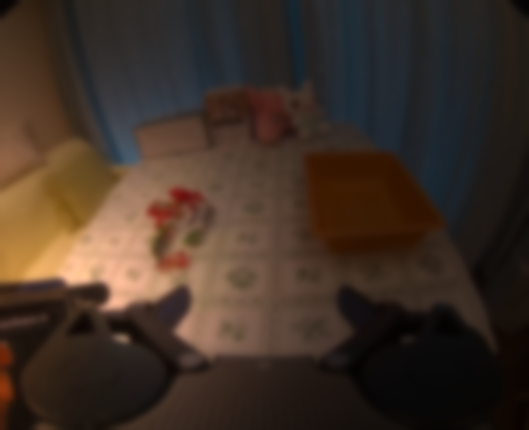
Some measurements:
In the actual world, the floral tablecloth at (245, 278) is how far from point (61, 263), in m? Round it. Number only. 1.18
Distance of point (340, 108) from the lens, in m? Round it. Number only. 0.86
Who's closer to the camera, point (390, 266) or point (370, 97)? point (390, 266)
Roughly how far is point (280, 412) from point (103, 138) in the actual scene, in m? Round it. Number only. 1.78
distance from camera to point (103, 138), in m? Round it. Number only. 1.32
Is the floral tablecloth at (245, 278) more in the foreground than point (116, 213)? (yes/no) Yes.
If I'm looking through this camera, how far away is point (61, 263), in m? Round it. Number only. 0.96
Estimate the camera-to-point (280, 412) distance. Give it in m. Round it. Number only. 0.04
